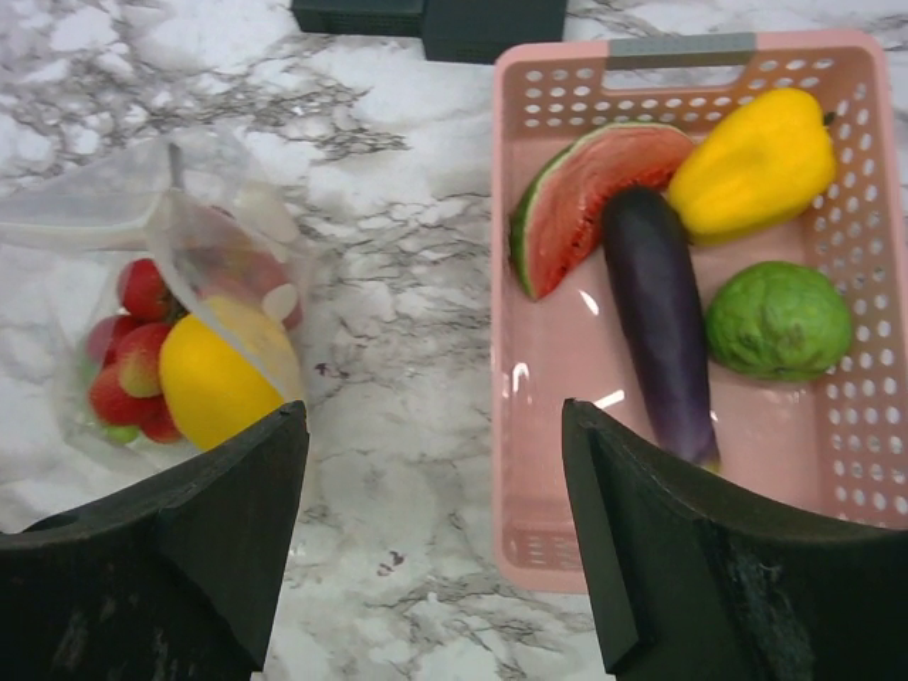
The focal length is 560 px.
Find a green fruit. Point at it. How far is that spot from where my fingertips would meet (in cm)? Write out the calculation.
Where the fingertips would meet: pixel (436, 417), depth ≈ 14.9 cm
Green fruit: pixel (778, 319), depth ≈ 29.0 cm
Forward = object depth − fingertip depth = 29.0 − 14.9 = 14.1 cm
Right of the fingertips ≈ 17.4 cm
Down from the fingertips ≈ -3.2 cm
Straight-line distance = √(forward² + right² + down²) = √(14.1² + 17.4² + (-3.2)²) = 22.6 cm
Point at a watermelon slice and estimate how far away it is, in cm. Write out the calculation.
Location: (575, 192)
Opposite edges: (512, 262), (661, 124)
Size in pixels = √((661 − 512)² + (262 − 124)²) = 203 px
Actual size ≈ 12.9 cm
Distance = focal length × actual size ÷ size in pixels = 560 × 12.9 ÷ 203 = 35.6 cm
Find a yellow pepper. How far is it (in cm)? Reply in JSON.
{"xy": [752, 163], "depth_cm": 31.2}
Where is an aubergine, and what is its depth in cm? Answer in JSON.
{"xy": [660, 319], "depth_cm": 32.1}
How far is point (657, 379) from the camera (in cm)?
32.2
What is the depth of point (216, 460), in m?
0.102
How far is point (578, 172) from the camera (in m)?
0.350
